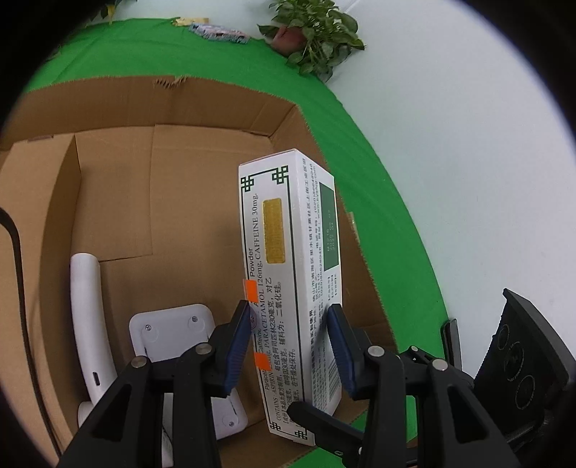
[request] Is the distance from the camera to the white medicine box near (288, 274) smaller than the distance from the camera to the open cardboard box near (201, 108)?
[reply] yep
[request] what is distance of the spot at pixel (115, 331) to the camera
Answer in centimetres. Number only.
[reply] 13.1
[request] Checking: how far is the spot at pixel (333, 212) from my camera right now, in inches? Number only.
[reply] 5.2
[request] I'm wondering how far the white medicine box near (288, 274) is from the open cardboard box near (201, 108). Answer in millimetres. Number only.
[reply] 268
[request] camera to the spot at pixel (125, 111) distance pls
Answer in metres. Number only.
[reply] 0.178
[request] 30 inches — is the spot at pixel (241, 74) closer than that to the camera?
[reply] yep
